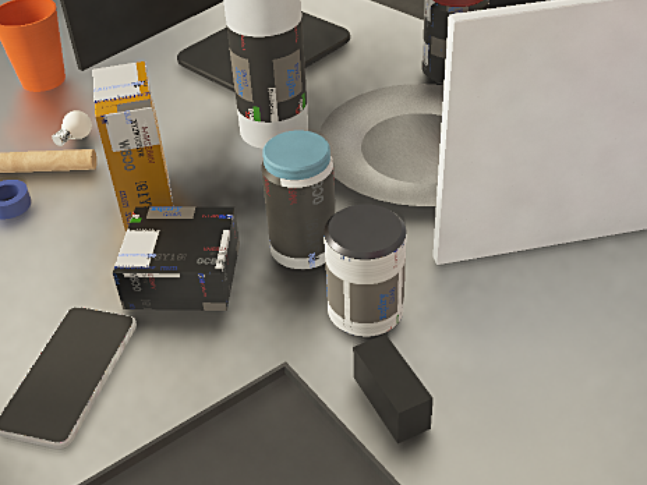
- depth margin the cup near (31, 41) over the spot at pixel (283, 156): 302 mm
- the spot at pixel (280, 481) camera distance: 679 mm
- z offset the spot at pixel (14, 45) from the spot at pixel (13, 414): 362 mm
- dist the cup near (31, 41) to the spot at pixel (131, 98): 340 mm
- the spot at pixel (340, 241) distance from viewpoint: 733 mm
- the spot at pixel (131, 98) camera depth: 840 mm
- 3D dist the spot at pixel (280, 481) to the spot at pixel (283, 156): 298 mm
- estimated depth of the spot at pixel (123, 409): 742 mm
